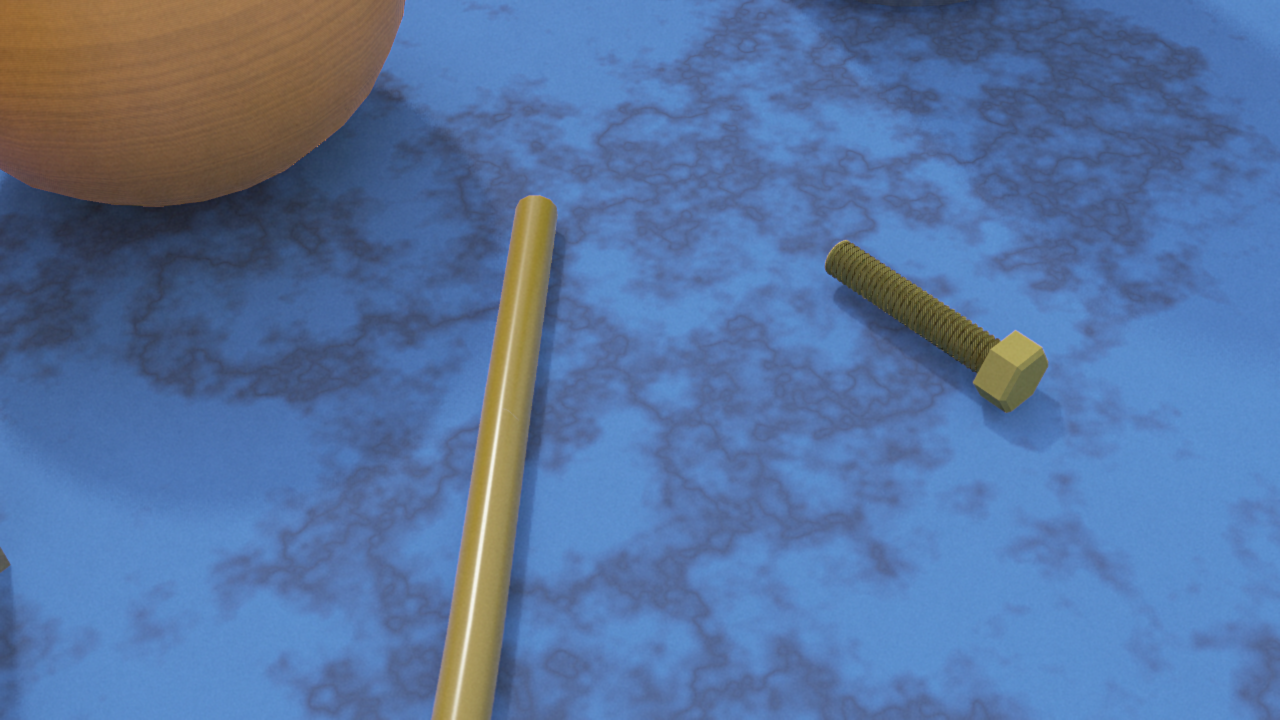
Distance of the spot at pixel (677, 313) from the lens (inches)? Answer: 8.4 inches, roughly.
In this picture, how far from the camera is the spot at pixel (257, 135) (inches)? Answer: Looks like 8.1 inches.
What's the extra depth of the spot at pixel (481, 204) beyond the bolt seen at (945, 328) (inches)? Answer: Roughly 1.2 inches.
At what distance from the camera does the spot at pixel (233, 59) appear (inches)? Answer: I'd say 7.6 inches.
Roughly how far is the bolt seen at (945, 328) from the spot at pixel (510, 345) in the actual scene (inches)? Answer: It's about 2.4 inches.
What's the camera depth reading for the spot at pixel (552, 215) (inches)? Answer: About 8.8 inches.
